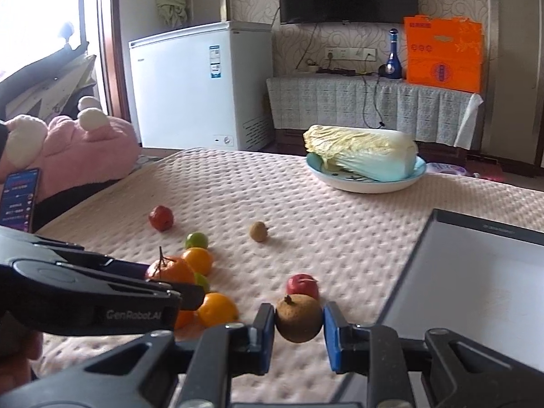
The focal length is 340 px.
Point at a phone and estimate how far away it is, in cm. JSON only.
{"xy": [21, 185], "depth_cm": 43.0}
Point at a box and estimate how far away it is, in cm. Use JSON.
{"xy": [444, 47], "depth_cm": 139.3}
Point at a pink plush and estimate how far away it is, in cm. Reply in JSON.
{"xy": [94, 148], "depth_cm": 51.0}
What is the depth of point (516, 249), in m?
0.325
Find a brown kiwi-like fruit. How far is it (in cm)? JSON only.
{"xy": [299, 315], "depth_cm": 13.0}
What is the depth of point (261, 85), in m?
2.014
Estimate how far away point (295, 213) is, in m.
0.460
